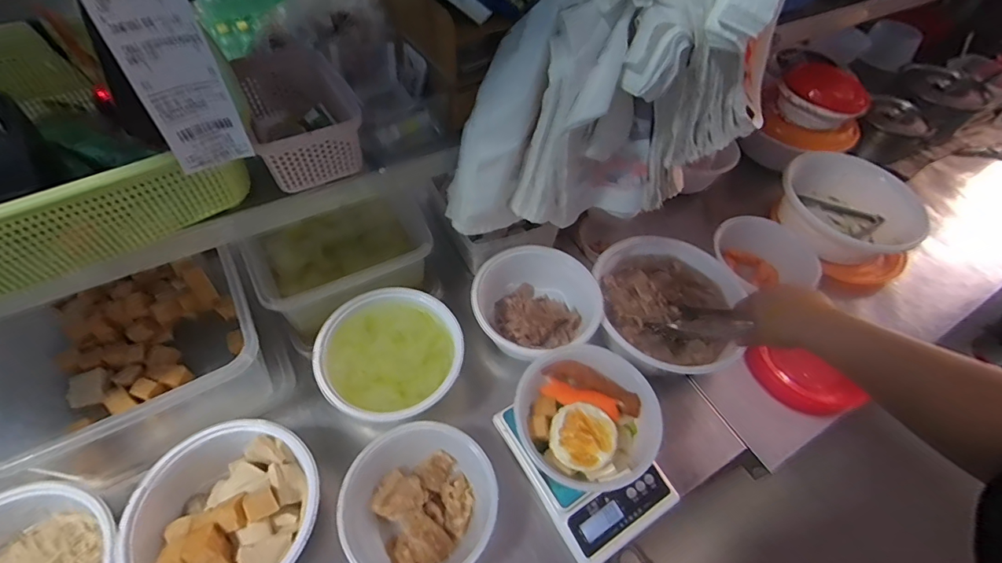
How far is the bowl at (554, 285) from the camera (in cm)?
66.7
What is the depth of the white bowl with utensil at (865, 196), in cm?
84.8
